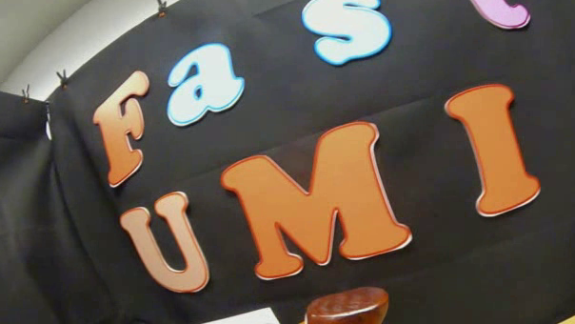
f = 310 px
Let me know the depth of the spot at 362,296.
~9.8 cm

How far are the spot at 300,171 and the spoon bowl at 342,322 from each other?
~55.7 cm

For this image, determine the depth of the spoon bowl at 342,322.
~8.7 cm

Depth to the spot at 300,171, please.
~64.2 cm

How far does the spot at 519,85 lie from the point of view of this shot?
~50.5 cm

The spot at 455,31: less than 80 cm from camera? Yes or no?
yes

